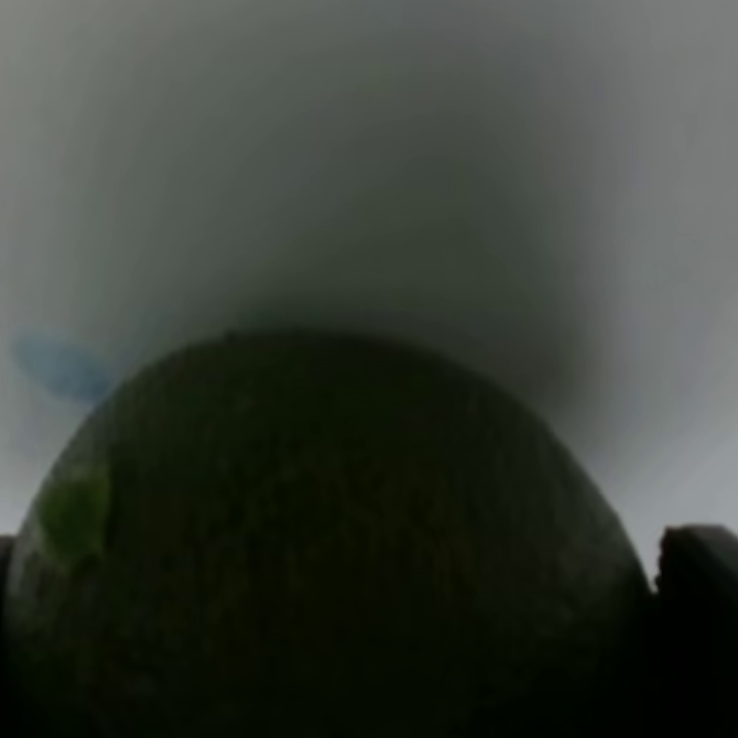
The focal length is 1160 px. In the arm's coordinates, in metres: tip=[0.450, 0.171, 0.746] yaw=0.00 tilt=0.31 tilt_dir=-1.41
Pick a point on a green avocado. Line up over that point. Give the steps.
Green avocado: at (303, 536)
Where the gripper would land: (332, 369)
Offset right in the picture: about -0.006 m
Offset up in the picture: about 0.028 m (measured parallel to the ground, though from here the point appears below the landing spot)
Picture right, in the arm's axes = (cos(yaw), sin(yaw)) = (cos(0.00), sin(0.00)) = (1.000, 0.000)
Picture up, in the arm's axes = (-sin(yaw), cos(yaw)) = (0.000, 1.000)
Move = offset right * picture right + offset up * picture up = -0.006 * (1.000, 0.000) + 0.028 * (0.000, 1.000) = (-0.006, 0.028) m
Target = tip + move = (0.450, 0.171) + (-0.006, 0.028) = (0.444, 0.199) m
Length of the move = sqrt((-0.006)^2 + 0.028^2) = 0.029 m
Lined up already (within 0.02 m)? 0.029 >= 0.02, so no
